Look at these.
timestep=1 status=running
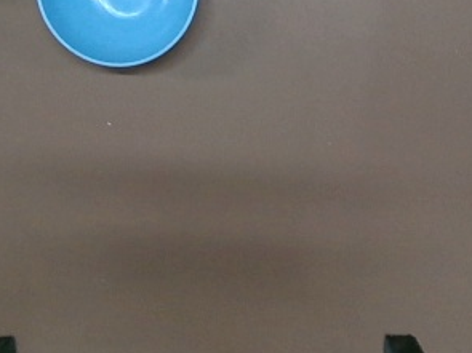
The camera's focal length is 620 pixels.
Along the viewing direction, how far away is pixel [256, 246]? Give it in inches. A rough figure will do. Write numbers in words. Twenty-four inches.
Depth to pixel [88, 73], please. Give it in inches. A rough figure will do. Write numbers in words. Twenty-two inches.
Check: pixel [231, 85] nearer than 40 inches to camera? Yep.
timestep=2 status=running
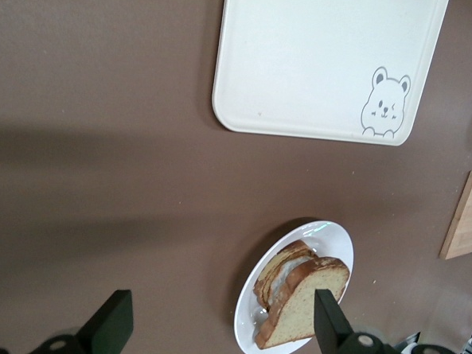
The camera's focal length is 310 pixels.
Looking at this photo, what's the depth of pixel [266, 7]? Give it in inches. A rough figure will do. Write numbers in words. Twelve inches.
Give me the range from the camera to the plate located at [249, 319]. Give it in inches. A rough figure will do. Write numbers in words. Seventeen inches.
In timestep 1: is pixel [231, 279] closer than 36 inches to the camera Yep.
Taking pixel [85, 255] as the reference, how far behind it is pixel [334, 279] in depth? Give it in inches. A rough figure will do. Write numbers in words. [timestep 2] Four inches.
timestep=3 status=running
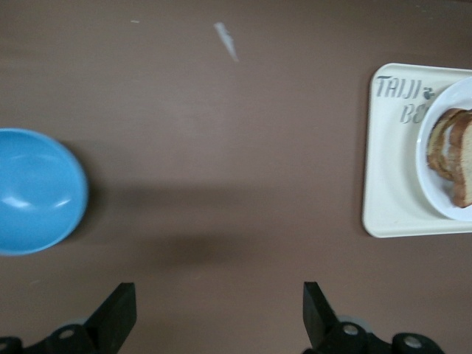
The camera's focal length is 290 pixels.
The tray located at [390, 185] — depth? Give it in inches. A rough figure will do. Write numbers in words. Eighteen inches.
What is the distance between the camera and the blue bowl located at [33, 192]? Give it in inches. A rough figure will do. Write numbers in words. Thirteen inches.
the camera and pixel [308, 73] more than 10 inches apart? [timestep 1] Yep.
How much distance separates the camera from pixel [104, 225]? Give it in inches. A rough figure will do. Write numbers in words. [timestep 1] Twenty-four inches.
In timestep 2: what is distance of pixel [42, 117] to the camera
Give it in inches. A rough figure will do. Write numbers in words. Ten inches.
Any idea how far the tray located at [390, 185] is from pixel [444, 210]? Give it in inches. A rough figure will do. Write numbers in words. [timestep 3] Five inches.
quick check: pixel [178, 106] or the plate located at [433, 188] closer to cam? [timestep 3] Pixel [178, 106].
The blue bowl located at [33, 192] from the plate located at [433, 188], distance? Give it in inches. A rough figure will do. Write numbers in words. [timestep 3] Twenty-three inches.
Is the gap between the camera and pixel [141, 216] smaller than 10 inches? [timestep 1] Nope.
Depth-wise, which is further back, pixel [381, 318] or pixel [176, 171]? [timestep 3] Pixel [381, 318].
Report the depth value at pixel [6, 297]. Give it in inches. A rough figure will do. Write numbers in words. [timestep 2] Ten inches.
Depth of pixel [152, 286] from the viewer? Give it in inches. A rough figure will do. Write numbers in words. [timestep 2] Thirteen inches.
